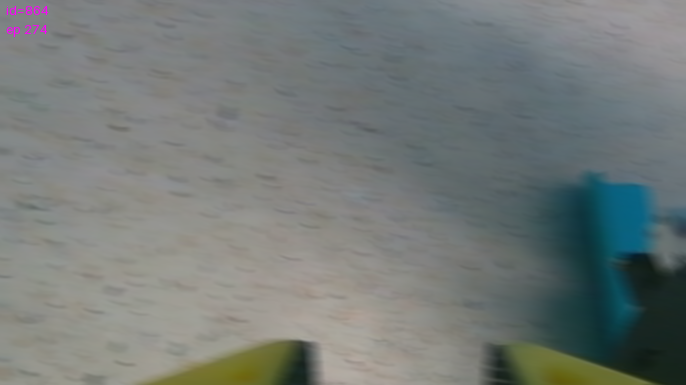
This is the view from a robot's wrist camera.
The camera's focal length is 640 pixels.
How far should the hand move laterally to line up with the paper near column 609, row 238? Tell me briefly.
101 millimeters right.
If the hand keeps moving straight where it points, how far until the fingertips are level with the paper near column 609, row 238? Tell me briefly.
About 189 millimeters, forward only.
